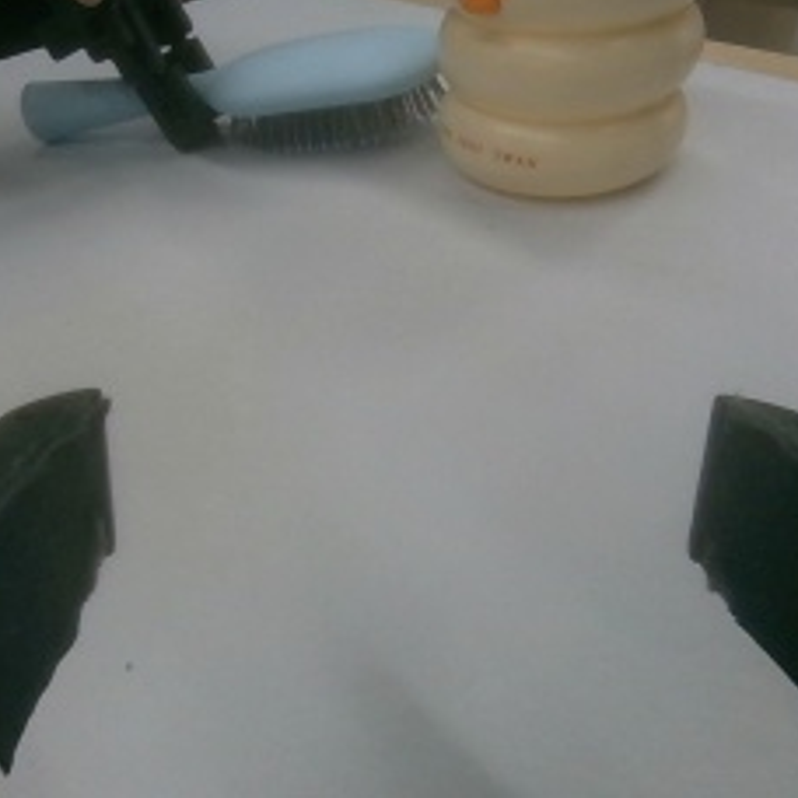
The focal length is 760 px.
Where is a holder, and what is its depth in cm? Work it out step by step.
Location: (572, 78)
Edges: (442, 78), (687, 78)
Apparent size = 687 − 442 = 245 px
Actual size ≈ 9.2 cm
Depth = focal length × actual size / apparent size = 760 × 9.2 / 245 = 28.5 cm
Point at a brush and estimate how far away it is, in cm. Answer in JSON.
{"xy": [292, 78], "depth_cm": 35.2}
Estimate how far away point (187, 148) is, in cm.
37.8
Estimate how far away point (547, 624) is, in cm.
17.1
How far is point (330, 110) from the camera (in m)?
0.405
